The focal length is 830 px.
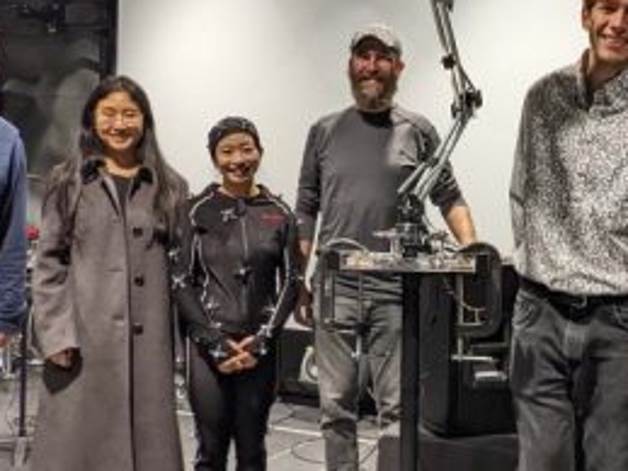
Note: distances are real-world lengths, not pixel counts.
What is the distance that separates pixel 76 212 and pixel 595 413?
1.66m

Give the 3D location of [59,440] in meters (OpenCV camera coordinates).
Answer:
(-0.74, 0.61, 2.68)

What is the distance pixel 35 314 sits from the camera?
2.71 meters

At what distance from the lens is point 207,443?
271cm

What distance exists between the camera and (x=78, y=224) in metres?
2.68

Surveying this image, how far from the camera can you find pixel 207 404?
2662 mm

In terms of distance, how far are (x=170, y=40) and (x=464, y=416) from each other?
407 centimetres

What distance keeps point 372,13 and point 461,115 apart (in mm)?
3181

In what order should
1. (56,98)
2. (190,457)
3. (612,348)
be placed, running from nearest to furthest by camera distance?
1. (612,348)
2. (190,457)
3. (56,98)

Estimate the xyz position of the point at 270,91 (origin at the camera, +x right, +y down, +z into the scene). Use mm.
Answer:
(-253, -910, 5317)

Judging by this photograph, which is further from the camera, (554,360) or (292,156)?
(292,156)

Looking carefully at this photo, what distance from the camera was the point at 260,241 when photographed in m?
2.70

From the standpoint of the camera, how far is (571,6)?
166 inches

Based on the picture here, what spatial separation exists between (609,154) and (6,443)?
364cm

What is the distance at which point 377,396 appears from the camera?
9.43 ft

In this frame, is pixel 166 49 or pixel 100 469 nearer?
pixel 100 469

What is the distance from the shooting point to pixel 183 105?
5.68 m

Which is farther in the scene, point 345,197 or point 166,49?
point 166,49

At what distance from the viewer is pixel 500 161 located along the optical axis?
4.49m

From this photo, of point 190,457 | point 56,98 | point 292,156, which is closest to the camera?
point 190,457

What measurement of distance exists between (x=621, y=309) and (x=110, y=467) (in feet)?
5.49

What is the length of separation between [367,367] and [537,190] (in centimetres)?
125

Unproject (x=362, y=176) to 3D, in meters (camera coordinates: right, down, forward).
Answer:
(0.17, -0.20, 2.85)
